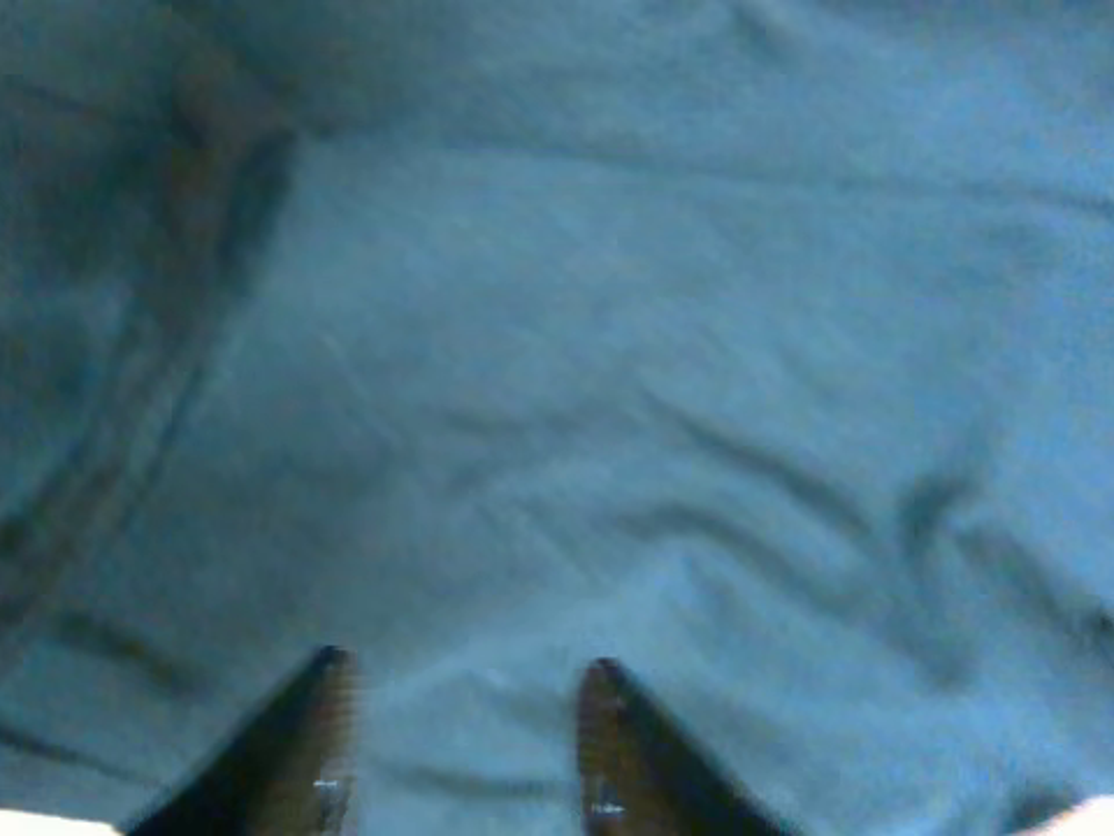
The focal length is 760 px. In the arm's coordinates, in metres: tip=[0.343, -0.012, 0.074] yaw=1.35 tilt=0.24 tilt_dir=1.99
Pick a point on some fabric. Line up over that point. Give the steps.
Fabric: at (662, 358)
Going straight down, the gripper lands at: (397, 460)
Gap right in the image ≈ 0.062 m
Gap up in the image ≈ 0.021 m
Image right, in the arm's axes = (cos(yaw), sin(yaw)) = (cos(1.35), sin(1.35)) = (0.219, 0.976)
Image up, in the arm's axes = (-sin(yaw), cos(yaw)) = (-0.976, 0.219)
Move = gap right × image right + gap up × image up = 0.062 × (0.219, 0.976) + 0.021 × (-0.976, 0.219) = (-0.007, 0.065) m
Target = tip + move = (0.343, -0.012) + (-0.007, 0.065) = (0.336, 0.053) m
Length of the move = √((-0.007)² + 0.065²) = 0.065 m
Lined up before moving (within 0.02 m)? 0.065 ≥ 0.02, so no
